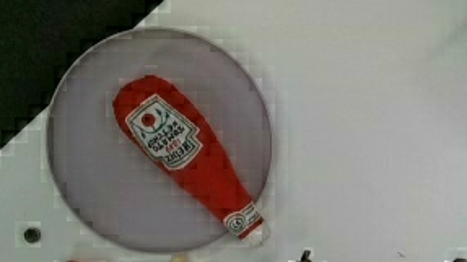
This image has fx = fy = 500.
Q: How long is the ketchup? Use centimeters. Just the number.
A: 20.7
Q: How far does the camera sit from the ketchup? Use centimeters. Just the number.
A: 51.9
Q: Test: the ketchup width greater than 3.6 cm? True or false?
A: true
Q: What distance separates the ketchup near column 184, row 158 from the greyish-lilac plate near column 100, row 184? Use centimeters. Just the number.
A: 10.3
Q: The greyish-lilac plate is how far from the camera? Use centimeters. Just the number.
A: 54.4
